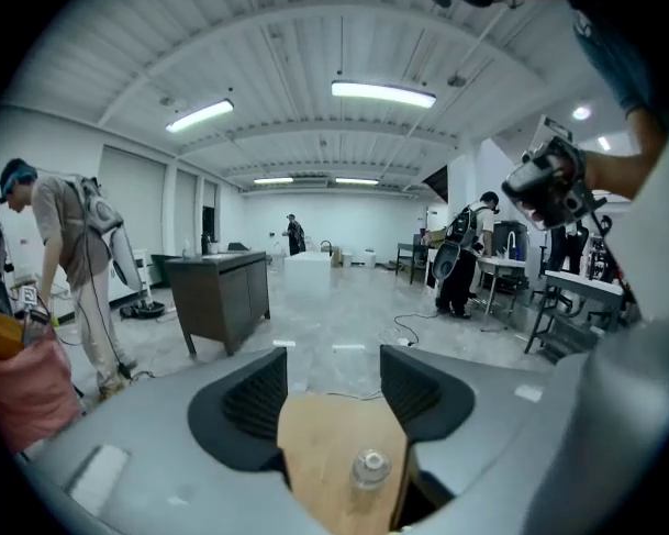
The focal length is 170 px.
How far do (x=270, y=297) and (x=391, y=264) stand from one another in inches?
157.22

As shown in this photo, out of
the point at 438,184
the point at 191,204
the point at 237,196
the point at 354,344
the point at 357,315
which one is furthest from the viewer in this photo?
the point at 237,196

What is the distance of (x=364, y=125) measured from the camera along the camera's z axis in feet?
7.610

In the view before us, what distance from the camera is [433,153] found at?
9.812 feet

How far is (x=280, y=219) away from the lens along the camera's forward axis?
201.10 inches

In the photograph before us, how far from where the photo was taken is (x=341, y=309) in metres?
2.176

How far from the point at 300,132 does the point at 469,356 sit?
12.610ft

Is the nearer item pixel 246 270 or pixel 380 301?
pixel 246 270

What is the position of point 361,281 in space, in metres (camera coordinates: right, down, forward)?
(0.613, 0.320, 3.671)

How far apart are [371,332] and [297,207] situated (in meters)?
4.547

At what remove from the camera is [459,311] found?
183.5 cm

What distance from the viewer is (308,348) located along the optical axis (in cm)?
133.2

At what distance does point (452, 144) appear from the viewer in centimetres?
227.9

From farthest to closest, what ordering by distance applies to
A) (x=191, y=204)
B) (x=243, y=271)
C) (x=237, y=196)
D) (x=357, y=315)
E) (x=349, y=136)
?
(x=237, y=196) > (x=191, y=204) > (x=349, y=136) > (x=357, y=315) > (x=243, y=271)

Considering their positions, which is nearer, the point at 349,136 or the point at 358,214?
the point at 349,136

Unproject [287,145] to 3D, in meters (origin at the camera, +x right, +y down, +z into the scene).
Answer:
(-1.054, -2.713, 3.154)

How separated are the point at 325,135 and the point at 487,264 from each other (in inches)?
138.09

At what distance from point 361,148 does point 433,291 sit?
11.033 ft

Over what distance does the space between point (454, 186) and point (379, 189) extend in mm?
2449

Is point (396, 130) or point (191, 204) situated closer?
point (396, 130)

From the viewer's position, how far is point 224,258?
3.423ft

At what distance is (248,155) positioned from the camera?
3.332m

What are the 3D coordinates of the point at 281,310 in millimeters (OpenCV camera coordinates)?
(-686, 556, 2067)
